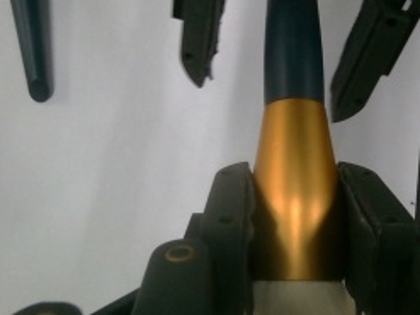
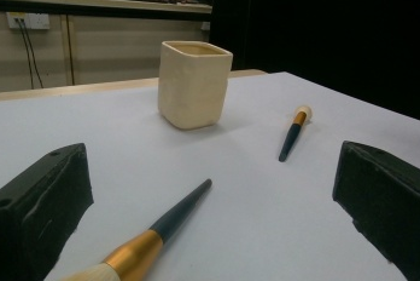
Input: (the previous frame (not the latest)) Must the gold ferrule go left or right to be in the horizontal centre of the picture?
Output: Left
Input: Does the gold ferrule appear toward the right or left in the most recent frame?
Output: Left
